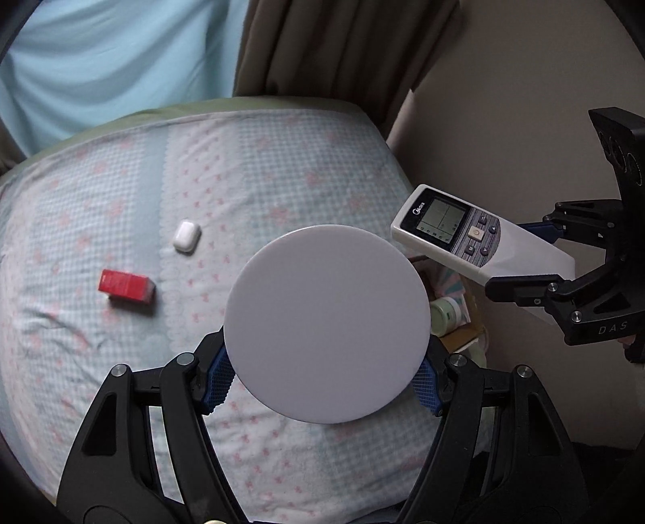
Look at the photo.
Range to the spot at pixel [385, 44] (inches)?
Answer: 21.1
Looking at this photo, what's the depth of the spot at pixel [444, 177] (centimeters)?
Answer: 68.0
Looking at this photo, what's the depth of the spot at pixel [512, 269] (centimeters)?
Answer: 10.9
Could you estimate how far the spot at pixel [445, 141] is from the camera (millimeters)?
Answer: 630
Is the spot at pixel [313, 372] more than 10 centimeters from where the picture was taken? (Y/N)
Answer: N.
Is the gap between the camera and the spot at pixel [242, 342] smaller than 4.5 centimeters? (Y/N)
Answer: N.
